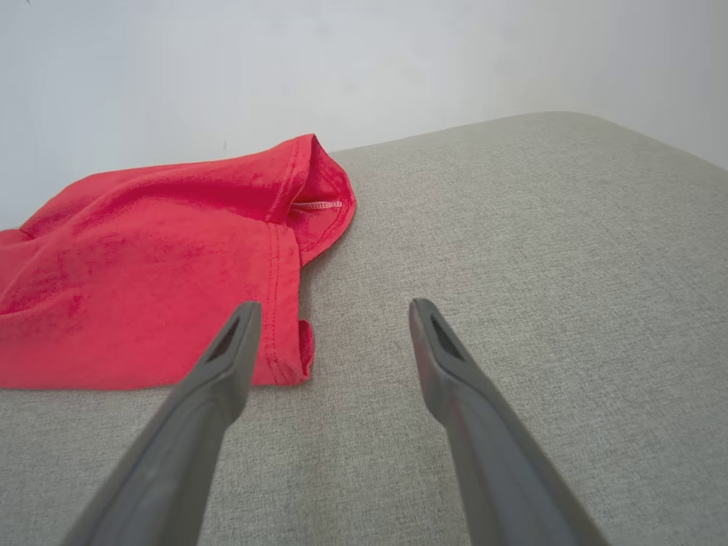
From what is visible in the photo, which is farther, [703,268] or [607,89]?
[607,89]

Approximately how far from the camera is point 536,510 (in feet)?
0.178

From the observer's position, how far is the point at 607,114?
2.109ft

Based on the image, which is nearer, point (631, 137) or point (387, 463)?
point (387, 463)

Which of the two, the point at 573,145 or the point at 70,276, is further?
the point at 573,145

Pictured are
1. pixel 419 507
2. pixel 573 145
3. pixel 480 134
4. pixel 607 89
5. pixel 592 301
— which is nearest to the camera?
pixel 419 507

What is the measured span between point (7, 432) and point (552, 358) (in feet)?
0.953

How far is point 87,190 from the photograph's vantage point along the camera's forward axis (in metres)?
0.236

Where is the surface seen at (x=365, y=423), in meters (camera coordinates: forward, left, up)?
(0.166, -0.001, -0.070)

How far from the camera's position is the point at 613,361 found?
0.173m

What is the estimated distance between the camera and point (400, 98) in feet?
1.955

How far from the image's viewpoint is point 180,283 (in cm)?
20.4

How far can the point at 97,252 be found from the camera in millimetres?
209

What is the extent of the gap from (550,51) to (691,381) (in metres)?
0.588

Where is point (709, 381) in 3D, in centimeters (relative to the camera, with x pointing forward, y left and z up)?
(16.1, -15.4, -4.8)

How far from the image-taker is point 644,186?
0.283 m

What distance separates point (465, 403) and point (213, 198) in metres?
0.222

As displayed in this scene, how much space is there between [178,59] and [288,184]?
0.423 metres

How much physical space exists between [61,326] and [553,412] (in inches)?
10.51

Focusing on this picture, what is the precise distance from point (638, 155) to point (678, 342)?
22.4cm

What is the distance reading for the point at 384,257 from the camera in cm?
24.7

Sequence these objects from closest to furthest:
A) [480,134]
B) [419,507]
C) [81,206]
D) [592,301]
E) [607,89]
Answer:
[419,507], [592,301], [81,206], [480,134], [607,89]

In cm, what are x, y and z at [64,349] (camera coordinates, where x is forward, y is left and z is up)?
(20.0, 17.3, -4.4)
